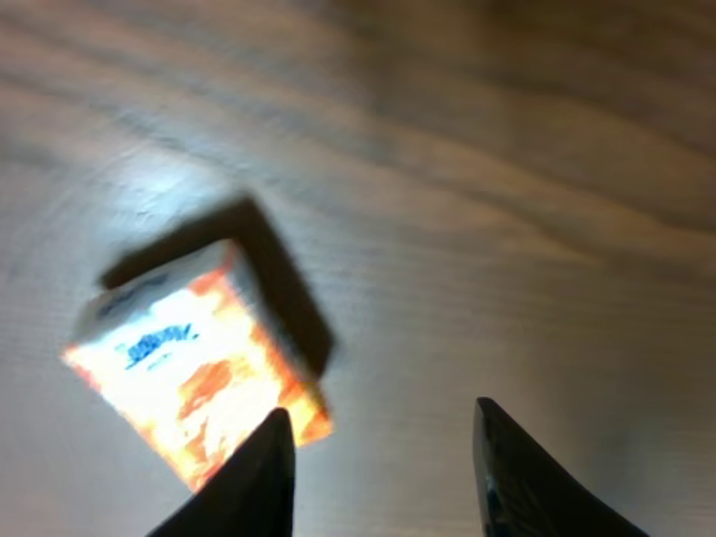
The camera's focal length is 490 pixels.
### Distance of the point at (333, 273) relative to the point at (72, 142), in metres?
0.086 m

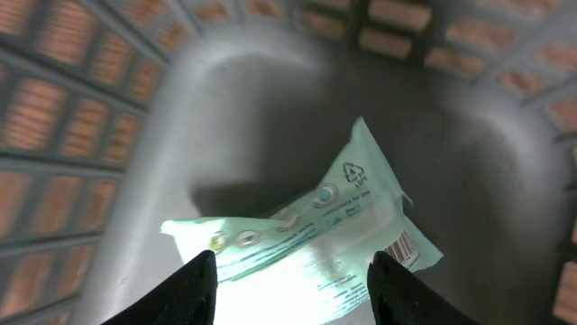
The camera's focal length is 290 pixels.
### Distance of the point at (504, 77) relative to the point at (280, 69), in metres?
0.115 m

